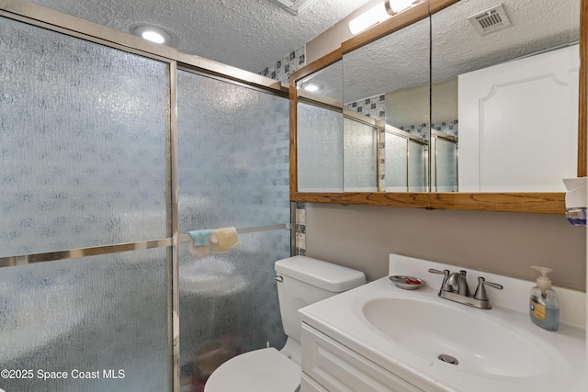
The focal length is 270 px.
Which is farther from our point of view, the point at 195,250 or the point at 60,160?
the point at 195,250

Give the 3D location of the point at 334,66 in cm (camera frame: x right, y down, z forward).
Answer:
(22, -70, 145)

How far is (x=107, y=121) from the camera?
3.59 feet

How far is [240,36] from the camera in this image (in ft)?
5.73

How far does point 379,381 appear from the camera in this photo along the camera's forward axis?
27.3 inches

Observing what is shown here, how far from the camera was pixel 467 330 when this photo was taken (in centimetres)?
88

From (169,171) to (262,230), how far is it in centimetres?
63

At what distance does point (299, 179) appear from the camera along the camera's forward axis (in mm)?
1635

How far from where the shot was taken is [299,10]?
4.86ft

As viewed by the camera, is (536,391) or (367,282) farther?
(367,282)

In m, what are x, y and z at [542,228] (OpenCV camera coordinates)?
(0.80, 0.10, 0.86)

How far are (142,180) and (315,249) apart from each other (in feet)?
3.31

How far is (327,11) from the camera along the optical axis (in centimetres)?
149

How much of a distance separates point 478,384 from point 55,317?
138cm

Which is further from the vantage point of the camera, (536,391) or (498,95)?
(498,95)

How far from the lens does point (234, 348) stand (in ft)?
5.05

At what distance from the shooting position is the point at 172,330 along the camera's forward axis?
1288mm

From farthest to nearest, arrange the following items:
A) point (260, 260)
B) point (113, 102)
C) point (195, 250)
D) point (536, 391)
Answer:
point (260, 260), point (195, 250), point (113, 102), point (536, 391)

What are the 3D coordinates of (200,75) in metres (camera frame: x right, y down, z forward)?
(-0.48, -0.62, 1.37)

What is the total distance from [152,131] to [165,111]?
4.6 inches

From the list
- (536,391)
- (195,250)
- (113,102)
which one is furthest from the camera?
(195,250)

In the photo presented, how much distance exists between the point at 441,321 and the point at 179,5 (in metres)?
1.93

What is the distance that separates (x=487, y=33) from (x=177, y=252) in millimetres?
1518
